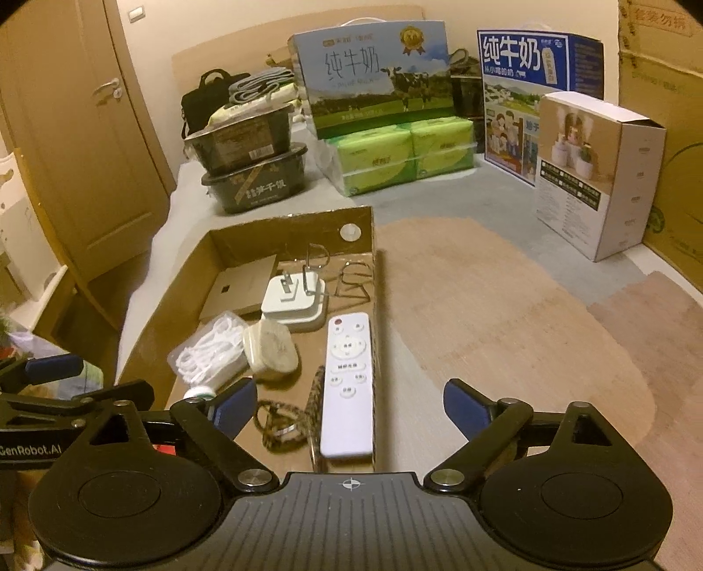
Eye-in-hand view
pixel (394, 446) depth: 22.5 cm
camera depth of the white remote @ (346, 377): 25.4 cm
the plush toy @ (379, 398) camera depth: not visible
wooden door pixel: (88, 145)
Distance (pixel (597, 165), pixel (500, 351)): 24.2 cm
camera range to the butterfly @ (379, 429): butterfly not found
